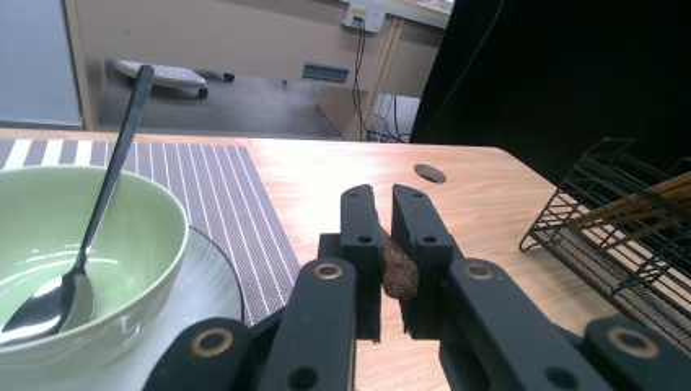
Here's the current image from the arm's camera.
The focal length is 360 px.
spoon pixel: [90, 237]
distance the spot at pixel [600, 80] to the spot at pixel [595, 109]: 4 inches
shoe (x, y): no shoe visible
the spot at pixel [558, 82] distance to camera: 51 inches
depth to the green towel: green towel not found
